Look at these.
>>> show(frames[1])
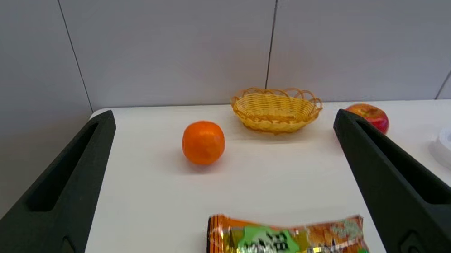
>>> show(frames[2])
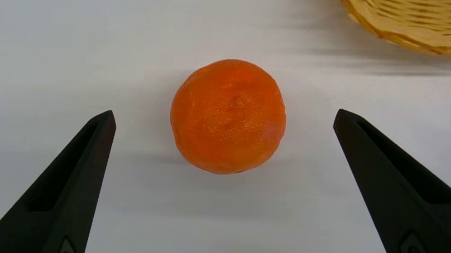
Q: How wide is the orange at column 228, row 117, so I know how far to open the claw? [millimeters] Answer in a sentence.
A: The span of the orange at column 228, row 117 from edge to edge is 69 mm.
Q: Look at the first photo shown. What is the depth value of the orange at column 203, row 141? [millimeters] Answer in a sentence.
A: Measured from the camera, the orange at column 203, row 141 is 488 mm away.
